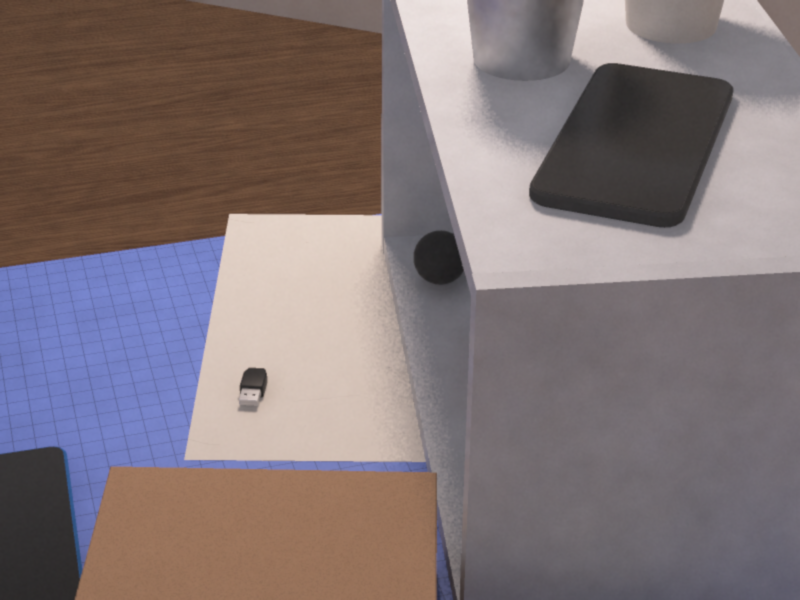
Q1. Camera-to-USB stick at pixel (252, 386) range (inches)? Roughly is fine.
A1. 40 inches

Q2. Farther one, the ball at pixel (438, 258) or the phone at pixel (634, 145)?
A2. the ball

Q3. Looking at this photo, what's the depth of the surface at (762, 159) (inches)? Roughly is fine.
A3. 32 inches

